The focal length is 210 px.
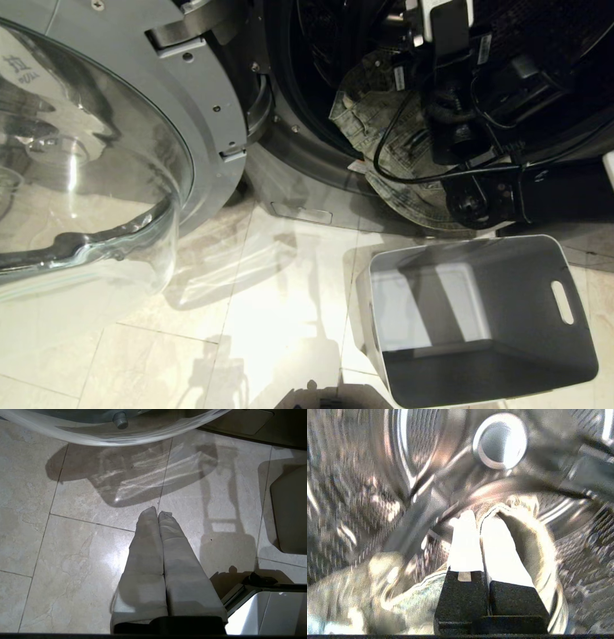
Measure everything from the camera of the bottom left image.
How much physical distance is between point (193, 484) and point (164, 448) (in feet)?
0.518

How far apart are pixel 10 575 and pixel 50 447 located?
436 mm

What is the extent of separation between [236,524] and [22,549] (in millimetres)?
694

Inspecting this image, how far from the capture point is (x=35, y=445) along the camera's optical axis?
2.207ft

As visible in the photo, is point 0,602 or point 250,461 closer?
point 0,602

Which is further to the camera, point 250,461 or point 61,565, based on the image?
point 250,461

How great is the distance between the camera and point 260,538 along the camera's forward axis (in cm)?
69.9

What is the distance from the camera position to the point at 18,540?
0.628 m

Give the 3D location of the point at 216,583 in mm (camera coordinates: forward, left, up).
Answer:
(669, -197, -188)

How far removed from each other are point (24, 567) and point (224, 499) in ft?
2.227

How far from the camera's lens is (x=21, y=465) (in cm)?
65.9

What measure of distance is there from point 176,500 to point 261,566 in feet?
1.130

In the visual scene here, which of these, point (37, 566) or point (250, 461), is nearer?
point (37, 566)

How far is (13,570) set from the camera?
0.617 meters

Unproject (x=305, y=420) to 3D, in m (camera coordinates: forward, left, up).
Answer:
(0.610, -0.418, 0.287)

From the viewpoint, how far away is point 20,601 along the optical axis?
1.998ft

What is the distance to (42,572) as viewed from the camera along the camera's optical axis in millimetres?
624

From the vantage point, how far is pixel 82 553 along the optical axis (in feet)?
2.107

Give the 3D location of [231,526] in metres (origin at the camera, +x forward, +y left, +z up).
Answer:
(0.696, -0.251, -0.008)

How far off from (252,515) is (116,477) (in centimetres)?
46.8

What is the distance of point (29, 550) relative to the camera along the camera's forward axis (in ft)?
2.060
